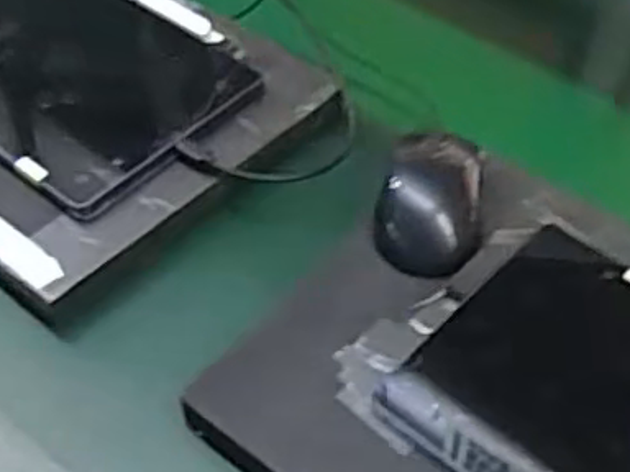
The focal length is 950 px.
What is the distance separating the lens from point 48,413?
51.3 cm

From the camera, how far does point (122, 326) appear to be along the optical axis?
0.548 metres

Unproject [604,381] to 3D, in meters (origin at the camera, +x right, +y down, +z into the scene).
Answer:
(0.223, 0.112, 0.742)

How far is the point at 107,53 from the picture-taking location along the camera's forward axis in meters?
0.639

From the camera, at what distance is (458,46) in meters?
0.741

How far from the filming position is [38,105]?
0.607 metres

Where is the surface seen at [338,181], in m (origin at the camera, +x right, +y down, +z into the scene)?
(0.015, -0.035, 0.604)

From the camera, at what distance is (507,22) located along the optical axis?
36.19 inches

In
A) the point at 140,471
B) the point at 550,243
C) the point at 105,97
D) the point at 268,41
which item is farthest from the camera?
the point at 268,41

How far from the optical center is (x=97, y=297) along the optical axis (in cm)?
55.2

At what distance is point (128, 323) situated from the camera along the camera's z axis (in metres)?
0.549

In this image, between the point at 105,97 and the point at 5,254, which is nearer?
the point at 5,254

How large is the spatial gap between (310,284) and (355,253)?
0.035 m

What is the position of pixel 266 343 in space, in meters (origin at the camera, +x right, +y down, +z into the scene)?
(-0.027, 0.060, 0.528)

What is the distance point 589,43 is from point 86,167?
0.516 metres

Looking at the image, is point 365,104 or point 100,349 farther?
point 365,104

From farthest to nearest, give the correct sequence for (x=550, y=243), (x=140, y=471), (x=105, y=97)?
(x=105, y=97), (x=550, y=243), (x=140, y=471)

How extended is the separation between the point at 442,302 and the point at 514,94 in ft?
0.885

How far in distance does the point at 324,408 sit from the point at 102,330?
0.143 m

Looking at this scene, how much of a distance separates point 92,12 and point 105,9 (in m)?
0.010

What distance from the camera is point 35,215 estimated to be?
565mm

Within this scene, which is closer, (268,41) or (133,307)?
(133,307)

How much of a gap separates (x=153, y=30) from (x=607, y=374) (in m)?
0.426
